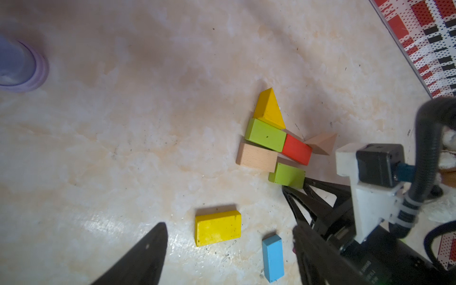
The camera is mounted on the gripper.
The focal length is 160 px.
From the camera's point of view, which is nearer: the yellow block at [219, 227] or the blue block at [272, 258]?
yellow block
